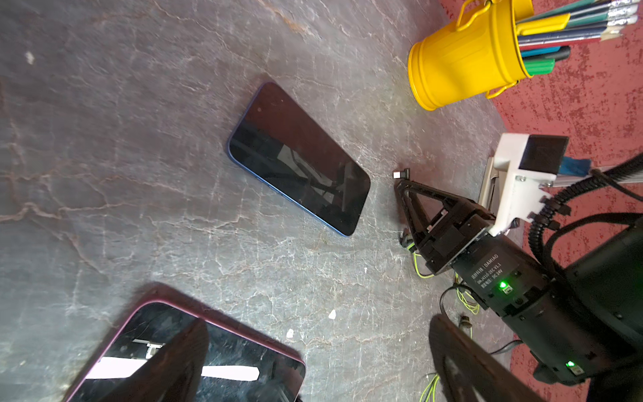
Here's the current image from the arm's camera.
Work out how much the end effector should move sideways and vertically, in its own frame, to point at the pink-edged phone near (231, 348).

0.064 metres left and 0.076 metres down

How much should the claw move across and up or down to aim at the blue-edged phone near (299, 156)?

0.017 metres left and 0.030 metres up

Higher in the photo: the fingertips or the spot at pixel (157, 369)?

the fingertips

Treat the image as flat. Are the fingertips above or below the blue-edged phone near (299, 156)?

below

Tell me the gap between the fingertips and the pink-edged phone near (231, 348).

0.106 metres

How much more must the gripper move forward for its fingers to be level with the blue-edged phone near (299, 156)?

0.130 metres

